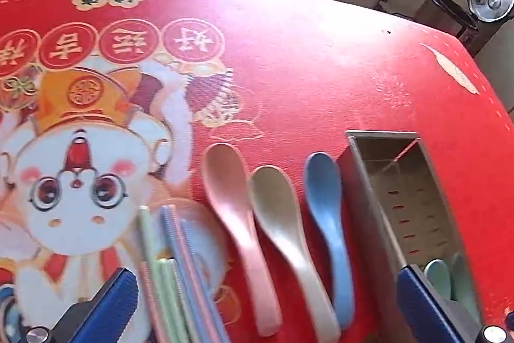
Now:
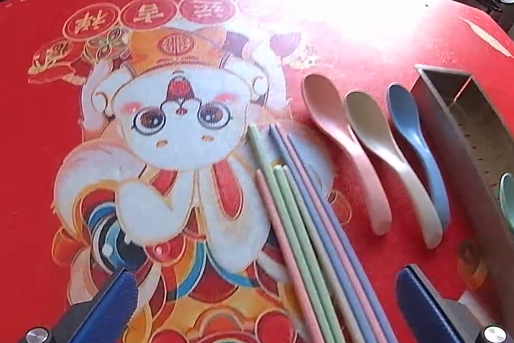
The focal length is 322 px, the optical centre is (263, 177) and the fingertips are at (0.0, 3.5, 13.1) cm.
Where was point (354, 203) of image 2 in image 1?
[244, 300]
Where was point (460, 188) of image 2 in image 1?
[374, 277]
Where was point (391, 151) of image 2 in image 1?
[293, 242]
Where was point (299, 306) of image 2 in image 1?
out of view
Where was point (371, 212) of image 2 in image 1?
[256, 316]
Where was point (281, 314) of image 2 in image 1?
out of view
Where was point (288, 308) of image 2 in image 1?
out of view
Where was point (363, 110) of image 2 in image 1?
[271, 188]
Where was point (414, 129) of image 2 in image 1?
[330, 208]
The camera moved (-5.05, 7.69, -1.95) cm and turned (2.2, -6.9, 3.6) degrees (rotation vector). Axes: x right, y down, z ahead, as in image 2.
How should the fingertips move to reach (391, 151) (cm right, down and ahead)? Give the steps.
Same point in image 1: (293, 242)
Lens distortion: small
Without the rotation = (293, 242) rotated by (-2.2, 6.9, -3.6) degrees = (338, 253)
Shift in y = 253 − 151 = 102 px
Pixels from centre = 253 − 177 = 76 px
Depth = (focal length × move down − pixels from centre × move ahead) ÷ shift = (322 × 7.69 − 76 × (-1.95)) ÷ 102 = (2476.18 − (-148.2)) ÷ 102 = 2624.38 ÷ 102 = 25.7 cm
Right of the camera ≈ 10.8 cm
Down from the camera ≈ -2.2 cm
Offset = (right, down, depth) − fingertips = (10.8, -2.2, 25.7) − (0.0, 3.5, 13.1) = (10.8, -5.7, 12.6) cm
Between the fingers? no
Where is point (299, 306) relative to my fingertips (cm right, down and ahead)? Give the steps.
Same point in image 1: out of view, so can't triangulate
Depth by eye ≈ 19.0 cm
Right of the camera ≈ 2.2 cm
Down from the camera ≈ 8.1 cm
Offset = (right, down, depth) − fingertips = (2.2, 8.1, 19.0) − (0.0, 3.5, 13.1) = (2.2, 4.6, 5.9) cm
Between the fingers? no
